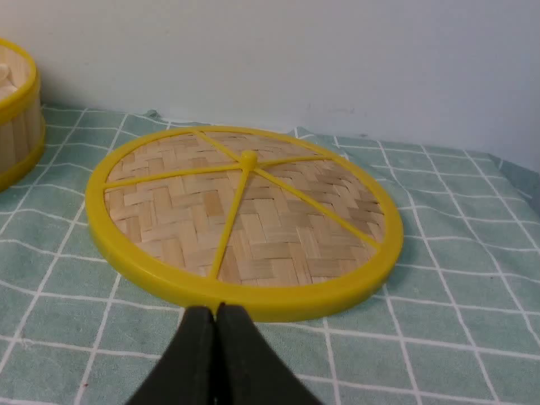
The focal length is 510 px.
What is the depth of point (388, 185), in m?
0.484
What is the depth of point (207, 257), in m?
0.348
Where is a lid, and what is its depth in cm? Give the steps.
Pixel: (244, 225)
Edges: (85, 190), (399, 253)
Size in pixels = sqrt((399 - 85)^2 + (253 - 190)^2) = 320 px
Real size: about 24.7 cm
Depth = focal length * real size / size in pixels = 510 * 24.7 / 320 = 39.4 cm
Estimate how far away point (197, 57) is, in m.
0.539
